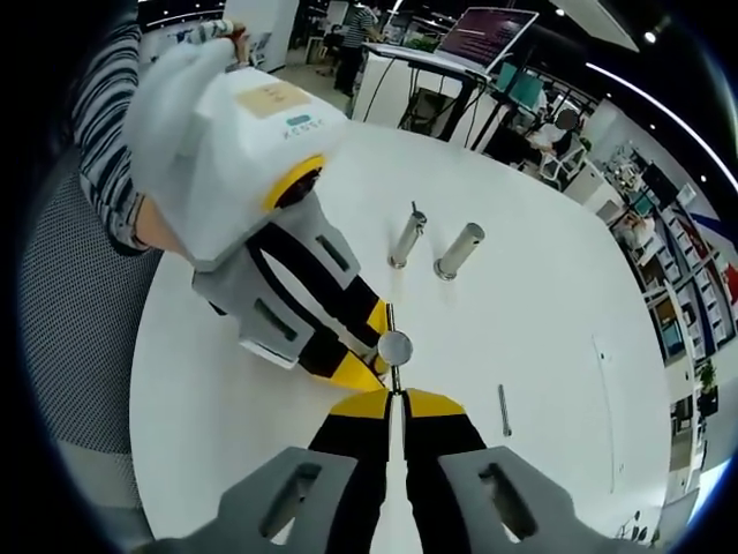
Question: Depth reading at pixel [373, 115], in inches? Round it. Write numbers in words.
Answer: Sixty-three inches.

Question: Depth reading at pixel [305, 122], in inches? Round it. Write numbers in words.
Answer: Two inches.

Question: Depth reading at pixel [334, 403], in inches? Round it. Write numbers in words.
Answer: Six inches.

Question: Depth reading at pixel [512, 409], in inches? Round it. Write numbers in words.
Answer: Seven inches.

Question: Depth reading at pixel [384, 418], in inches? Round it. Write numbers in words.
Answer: Three inches.

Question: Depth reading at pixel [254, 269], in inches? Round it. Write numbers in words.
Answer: Four inches.

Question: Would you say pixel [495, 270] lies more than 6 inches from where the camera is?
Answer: Yes.

